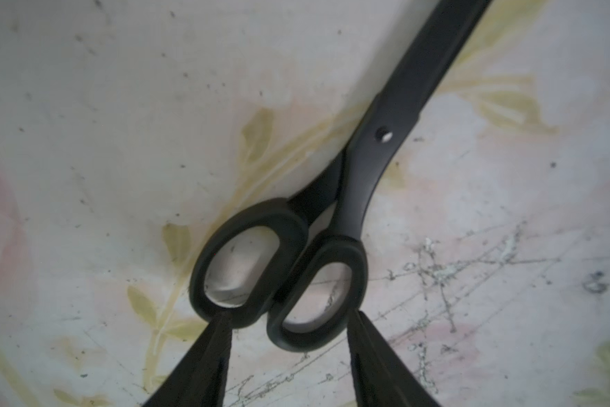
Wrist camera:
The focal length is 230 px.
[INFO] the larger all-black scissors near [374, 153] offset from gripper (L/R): Right: 3 centimeters
